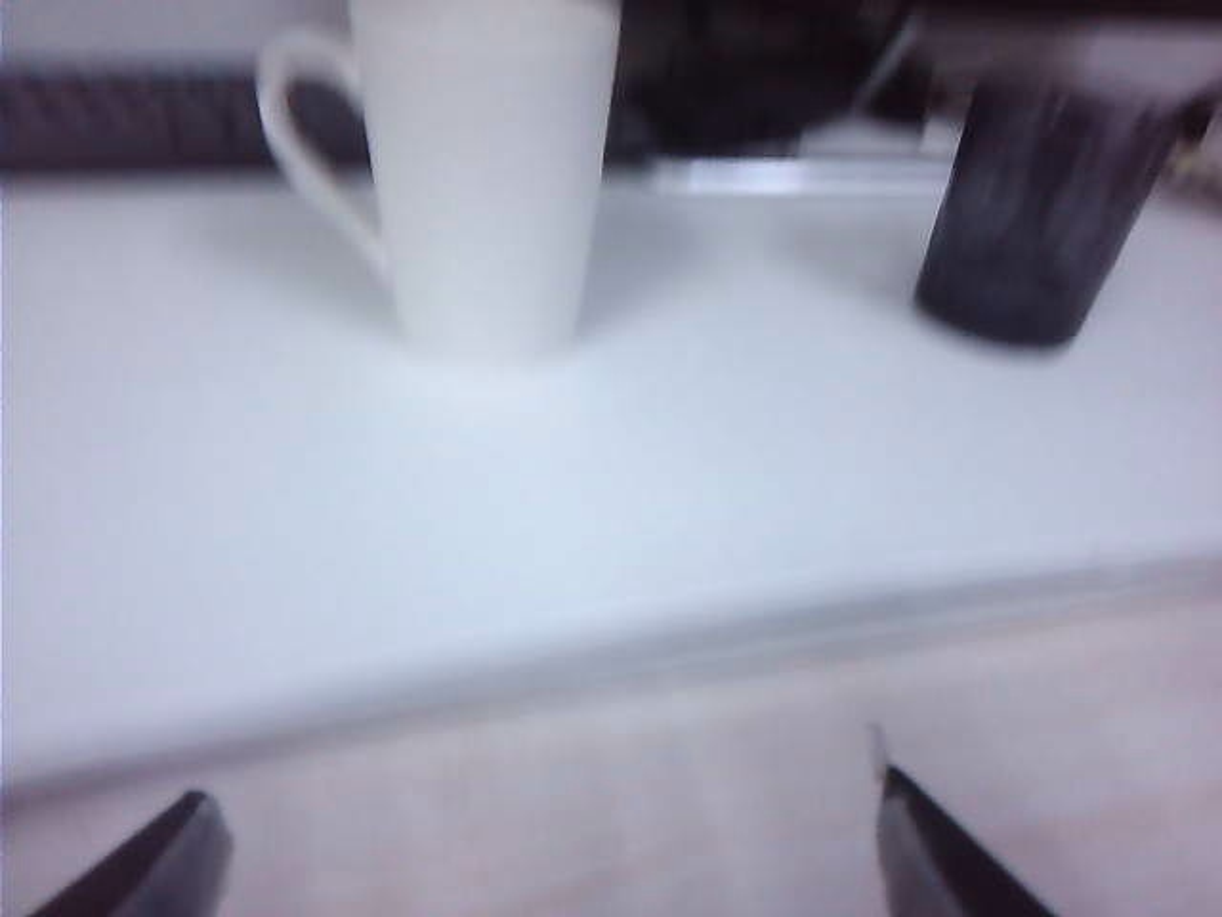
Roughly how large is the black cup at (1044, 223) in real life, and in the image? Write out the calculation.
Actual span ≈ 9.8 cm
Endpoints: (1009, 342), (1083, 93)
Span in the image = √((1083 − 1009)² + (342 − 93)²) = 260 px
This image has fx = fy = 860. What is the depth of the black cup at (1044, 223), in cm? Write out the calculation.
Distance = focal length × actual span / span in the image = 860 × 9.8 / 260 = 32.4 cm
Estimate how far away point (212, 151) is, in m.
0.414
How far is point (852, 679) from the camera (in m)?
0.229
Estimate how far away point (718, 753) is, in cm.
21.1
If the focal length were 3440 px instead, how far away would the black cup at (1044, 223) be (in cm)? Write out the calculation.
Distance = focal length × actual span / span in the image = 3440 × 9.8 / 260 = 129.7 cm
